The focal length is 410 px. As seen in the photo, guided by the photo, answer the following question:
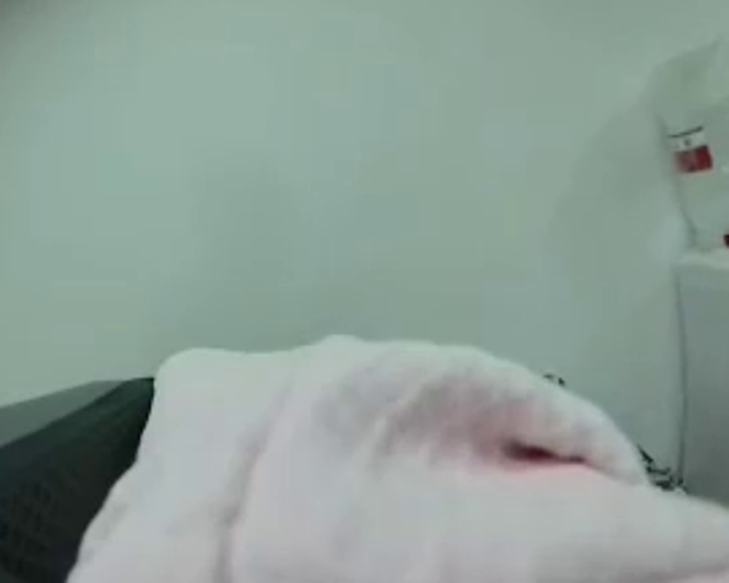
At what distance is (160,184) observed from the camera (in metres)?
1.105

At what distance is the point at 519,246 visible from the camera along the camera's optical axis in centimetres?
118.9

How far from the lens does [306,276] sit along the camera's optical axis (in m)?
1.183

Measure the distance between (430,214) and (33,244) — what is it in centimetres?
132.6

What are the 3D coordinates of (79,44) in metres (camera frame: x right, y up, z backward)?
(-0.926, 0.851, -0.986)

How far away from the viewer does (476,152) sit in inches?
44.92

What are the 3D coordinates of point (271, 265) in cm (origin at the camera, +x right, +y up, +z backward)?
(-26.0, 6.9, -117.4)

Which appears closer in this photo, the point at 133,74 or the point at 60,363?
the point at 133,74

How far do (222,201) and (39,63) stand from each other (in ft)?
3.034

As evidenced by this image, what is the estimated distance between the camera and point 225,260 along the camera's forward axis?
1.162 metres

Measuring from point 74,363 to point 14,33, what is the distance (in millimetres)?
1350

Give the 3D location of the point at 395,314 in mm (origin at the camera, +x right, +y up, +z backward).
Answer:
(85, -63, -1209)

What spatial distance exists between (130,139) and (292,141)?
1.736ft

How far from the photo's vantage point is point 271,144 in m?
1.108

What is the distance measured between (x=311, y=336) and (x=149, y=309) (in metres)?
0.512

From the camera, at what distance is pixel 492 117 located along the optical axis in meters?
1.126

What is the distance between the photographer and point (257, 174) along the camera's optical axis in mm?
1121

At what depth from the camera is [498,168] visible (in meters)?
1.151

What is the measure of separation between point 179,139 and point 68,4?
750 millimetres
